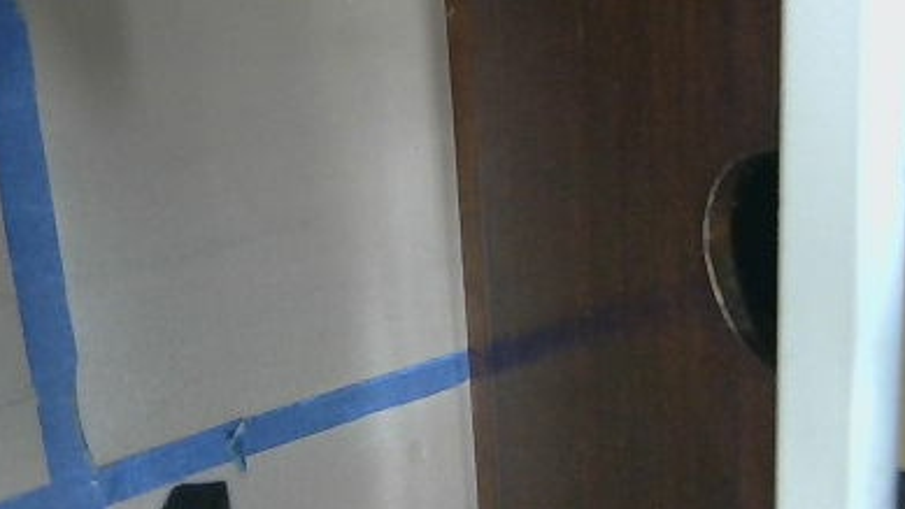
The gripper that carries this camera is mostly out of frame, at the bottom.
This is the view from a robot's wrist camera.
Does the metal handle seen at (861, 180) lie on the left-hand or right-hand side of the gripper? right
